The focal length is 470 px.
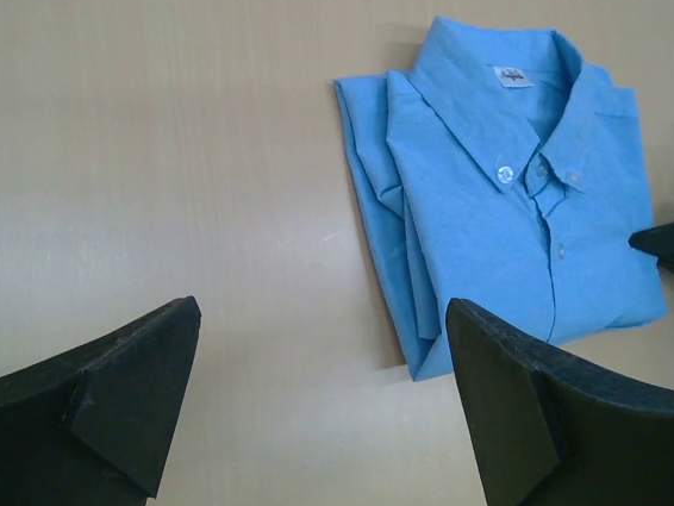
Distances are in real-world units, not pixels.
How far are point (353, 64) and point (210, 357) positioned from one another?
0.216m

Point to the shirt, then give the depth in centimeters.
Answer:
[516, 179], 31.7 centimeters

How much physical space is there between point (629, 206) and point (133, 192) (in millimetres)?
367

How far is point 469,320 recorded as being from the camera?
126 millimetres

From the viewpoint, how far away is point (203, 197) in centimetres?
27.5

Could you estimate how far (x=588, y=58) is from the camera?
0.415 metres

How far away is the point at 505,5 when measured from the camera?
386mm

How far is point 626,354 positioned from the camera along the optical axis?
38.5 cm

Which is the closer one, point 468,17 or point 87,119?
point 87,119

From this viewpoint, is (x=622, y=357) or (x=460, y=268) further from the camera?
(x=622, y=357)

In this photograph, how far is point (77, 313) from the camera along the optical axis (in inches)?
9.58

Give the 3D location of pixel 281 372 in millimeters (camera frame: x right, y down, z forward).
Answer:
(-33, 71, 278)

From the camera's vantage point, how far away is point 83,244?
0.249 metres

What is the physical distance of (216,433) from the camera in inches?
10.24

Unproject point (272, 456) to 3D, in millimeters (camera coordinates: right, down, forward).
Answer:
(-38, 119, 270)

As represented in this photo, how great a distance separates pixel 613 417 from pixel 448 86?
0.945ft

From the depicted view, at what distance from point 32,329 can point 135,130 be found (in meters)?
0.120

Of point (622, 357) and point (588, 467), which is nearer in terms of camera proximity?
point (588, 467)
